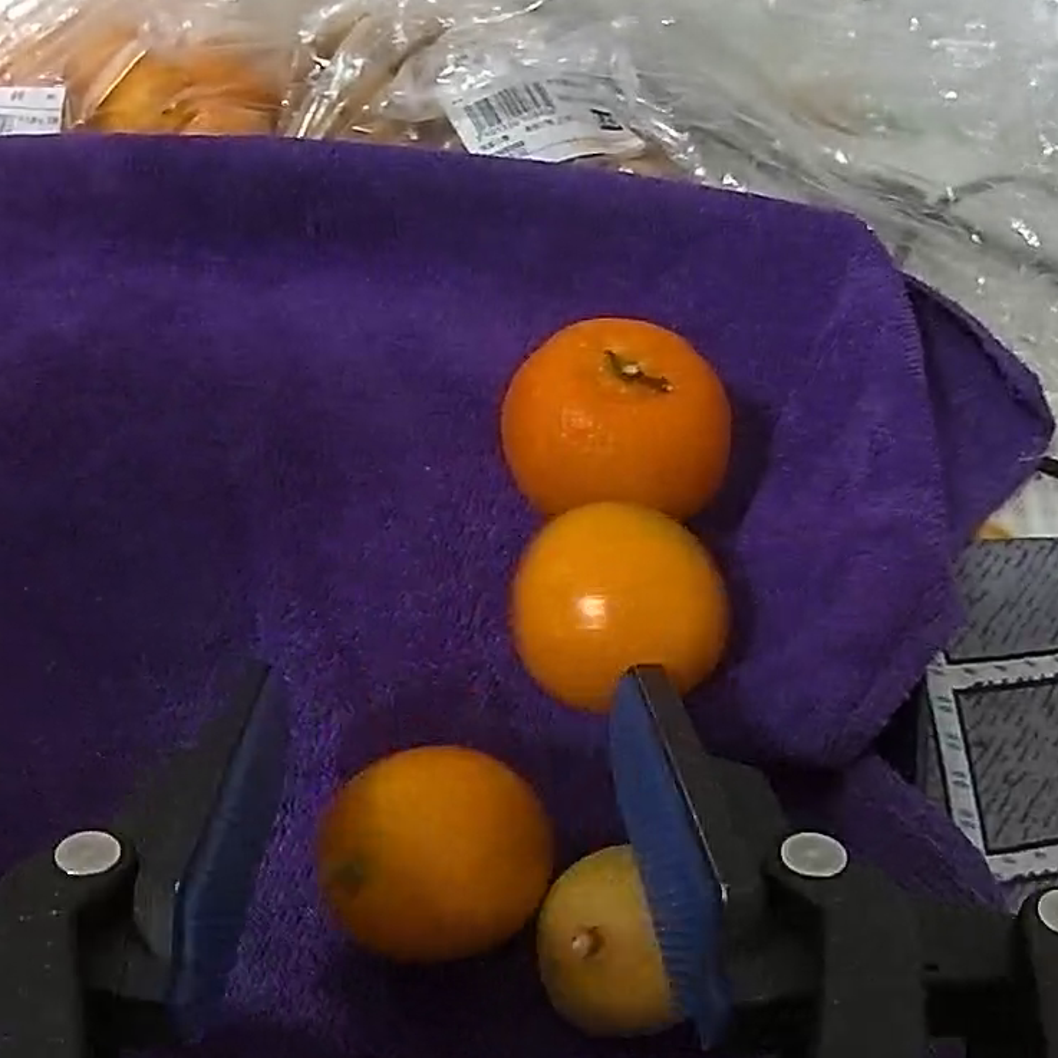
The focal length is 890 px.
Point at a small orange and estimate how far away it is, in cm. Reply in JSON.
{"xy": [612, 587], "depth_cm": 12.9}
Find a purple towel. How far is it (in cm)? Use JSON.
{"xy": [197, 386], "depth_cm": 20.1}
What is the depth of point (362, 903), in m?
0.104
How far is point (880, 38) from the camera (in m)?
0.236
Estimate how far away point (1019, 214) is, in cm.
23.1
